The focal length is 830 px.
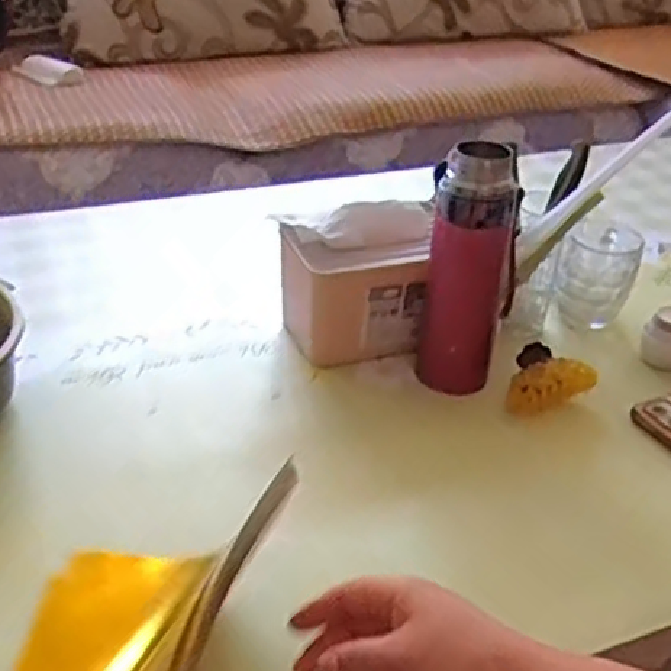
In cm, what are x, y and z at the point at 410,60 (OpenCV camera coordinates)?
(17.7, -64.4, 196.1)

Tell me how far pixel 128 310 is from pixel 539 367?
0.41 meters

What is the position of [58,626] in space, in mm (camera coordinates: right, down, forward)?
(-172, 182, 517)

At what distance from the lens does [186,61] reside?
185.3 centimetres

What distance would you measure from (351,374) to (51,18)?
1.52 meters

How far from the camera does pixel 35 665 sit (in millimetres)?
493

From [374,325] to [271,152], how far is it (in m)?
0.88

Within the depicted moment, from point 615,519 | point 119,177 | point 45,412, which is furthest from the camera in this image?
point 119,177

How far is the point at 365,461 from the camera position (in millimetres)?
663

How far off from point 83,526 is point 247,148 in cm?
104.8

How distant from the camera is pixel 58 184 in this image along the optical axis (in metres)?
1.44

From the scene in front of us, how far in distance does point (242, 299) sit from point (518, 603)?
1.388ft

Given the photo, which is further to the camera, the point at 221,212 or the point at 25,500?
the point at 221,212

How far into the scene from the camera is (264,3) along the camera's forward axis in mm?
1874

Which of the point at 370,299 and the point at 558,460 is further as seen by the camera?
the point at 370,299

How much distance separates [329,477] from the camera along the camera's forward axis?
65.3cm

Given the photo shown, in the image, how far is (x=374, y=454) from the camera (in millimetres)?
667

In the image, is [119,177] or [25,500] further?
[119,177]

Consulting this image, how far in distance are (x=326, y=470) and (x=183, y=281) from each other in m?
0.32

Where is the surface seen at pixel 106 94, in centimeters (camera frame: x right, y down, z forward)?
(-43.5, -45.7, 160.1)

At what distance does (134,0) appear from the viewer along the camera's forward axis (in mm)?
1758

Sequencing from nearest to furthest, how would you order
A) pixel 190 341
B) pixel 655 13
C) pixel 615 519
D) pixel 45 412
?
pixel 615 519, pixel 45 412, pixel 190 341, pixel 655 13

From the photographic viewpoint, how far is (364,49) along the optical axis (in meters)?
1.97
